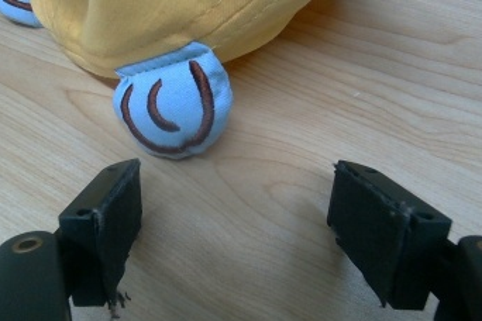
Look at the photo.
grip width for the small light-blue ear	4.0 cm
